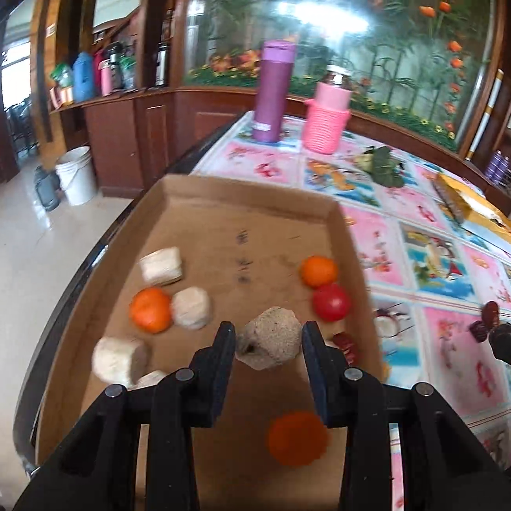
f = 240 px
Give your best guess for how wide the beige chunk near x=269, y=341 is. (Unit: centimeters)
around 2.7 cm

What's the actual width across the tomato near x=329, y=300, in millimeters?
around 28 mm

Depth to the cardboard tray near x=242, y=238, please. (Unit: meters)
around 0.243 m

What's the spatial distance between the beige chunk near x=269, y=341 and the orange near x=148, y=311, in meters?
around 0.088 m

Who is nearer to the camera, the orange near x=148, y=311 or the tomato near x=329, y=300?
the orange

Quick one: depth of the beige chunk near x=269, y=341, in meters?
around 0.117 m

